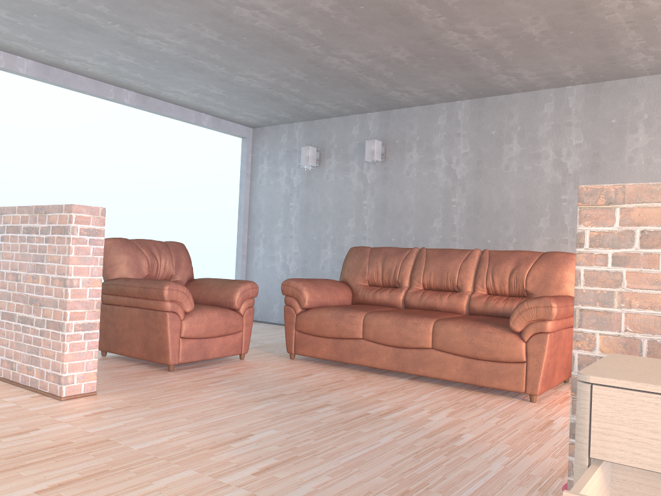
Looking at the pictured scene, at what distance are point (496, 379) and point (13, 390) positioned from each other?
113 inches

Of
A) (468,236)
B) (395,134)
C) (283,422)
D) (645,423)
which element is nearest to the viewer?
(645,423)

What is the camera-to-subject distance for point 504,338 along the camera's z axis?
3.60m

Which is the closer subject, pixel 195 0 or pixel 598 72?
pixel 195 0

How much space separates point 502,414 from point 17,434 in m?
2.44

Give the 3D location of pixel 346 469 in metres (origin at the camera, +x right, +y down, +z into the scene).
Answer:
(0.06, 0.87, 2.25)

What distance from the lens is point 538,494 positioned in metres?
2.09

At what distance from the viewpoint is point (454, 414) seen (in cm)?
315

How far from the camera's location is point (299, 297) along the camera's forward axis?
4.57 metres

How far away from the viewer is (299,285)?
459cm

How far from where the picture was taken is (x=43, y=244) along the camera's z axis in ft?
10.7

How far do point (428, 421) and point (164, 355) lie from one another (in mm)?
1909

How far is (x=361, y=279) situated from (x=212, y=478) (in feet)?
10.2

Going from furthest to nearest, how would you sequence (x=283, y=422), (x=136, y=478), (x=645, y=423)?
(x=283, y=422) > (x=136, y=478) > (x=645, y=423)

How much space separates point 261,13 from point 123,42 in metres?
1.35

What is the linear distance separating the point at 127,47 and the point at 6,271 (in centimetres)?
215

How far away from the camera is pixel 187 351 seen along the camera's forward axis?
4.03 meters

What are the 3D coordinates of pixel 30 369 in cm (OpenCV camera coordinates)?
(-171, 69, 327)

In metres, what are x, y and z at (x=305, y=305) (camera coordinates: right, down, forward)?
(-0.20, 0.45, 4.54)

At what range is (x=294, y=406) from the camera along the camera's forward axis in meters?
3.17

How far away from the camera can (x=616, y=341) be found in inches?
59.9

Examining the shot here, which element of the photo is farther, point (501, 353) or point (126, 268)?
point (126, 268)

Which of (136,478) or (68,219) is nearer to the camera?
(136,478)
